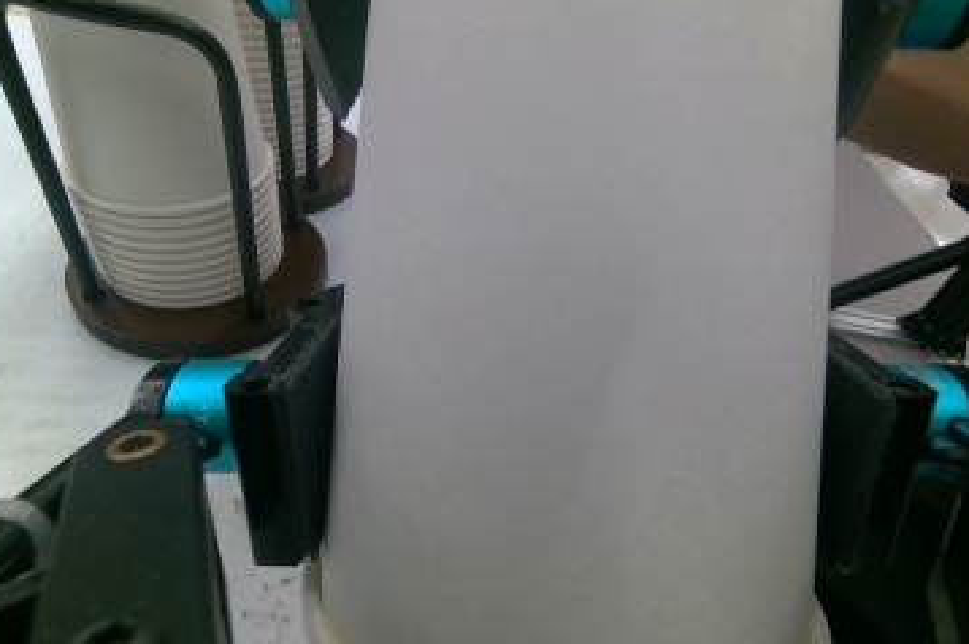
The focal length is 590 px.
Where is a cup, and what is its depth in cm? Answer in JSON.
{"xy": [586, 290], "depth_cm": 6.3}
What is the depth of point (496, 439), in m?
0.066
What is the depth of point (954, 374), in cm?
8.2
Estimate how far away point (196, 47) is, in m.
0.170
